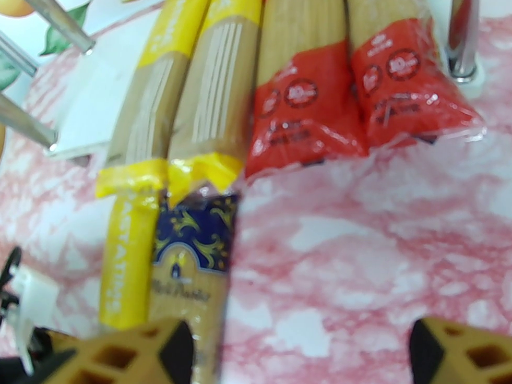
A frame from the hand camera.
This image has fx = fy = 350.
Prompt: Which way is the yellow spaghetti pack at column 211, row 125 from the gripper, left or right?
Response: I'm going with left.

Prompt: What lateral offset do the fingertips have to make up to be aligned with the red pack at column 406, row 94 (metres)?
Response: From here, 0.057 m right.

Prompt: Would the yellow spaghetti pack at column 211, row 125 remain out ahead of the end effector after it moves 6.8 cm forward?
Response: Yes.

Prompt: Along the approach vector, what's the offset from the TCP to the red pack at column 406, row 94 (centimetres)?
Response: Looks like 12.7 cm.

